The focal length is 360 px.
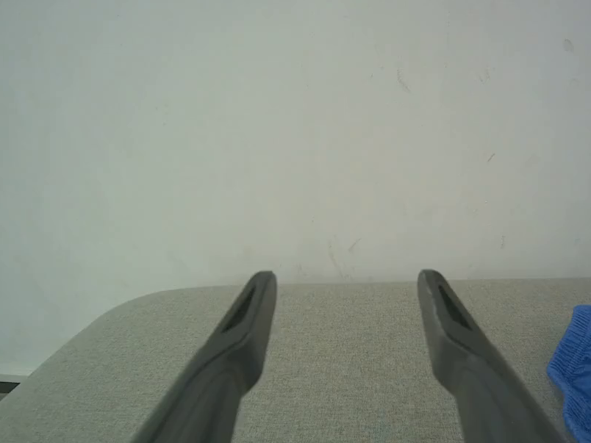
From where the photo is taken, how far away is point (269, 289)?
3.88 inches

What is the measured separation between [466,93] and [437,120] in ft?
0.155

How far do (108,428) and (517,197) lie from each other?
52.8cm

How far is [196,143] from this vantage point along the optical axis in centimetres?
55.4

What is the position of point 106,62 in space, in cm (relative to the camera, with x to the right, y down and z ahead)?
(-25.0, -21.4, 52.7)

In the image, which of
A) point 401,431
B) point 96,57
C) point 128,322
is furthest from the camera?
point 96,57

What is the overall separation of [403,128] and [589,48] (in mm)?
239

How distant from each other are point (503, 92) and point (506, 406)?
0.467 metres

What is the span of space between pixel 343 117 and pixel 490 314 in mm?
306

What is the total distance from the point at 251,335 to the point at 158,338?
370 mm

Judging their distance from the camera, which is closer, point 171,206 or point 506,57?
point 506,57

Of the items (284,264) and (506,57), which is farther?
(284,264)

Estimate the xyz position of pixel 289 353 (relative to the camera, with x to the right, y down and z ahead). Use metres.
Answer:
(-0.006, 0.122, 0.336)

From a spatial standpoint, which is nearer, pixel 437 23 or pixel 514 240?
pixel 437 23

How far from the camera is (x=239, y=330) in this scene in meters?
0.083

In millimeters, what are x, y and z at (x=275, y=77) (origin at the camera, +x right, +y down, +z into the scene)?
(-26, -187, 482)

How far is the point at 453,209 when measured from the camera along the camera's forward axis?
1.646 feet

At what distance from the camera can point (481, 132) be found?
1.456 ft

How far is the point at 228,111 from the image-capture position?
0.519 metres

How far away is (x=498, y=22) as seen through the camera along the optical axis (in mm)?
385

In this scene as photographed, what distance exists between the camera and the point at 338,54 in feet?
1.472

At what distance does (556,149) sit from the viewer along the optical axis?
427 mm

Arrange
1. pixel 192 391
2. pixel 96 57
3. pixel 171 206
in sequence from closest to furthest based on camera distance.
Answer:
1. pixel 192 391
2. pixel 96 57
3. pixel 171 206
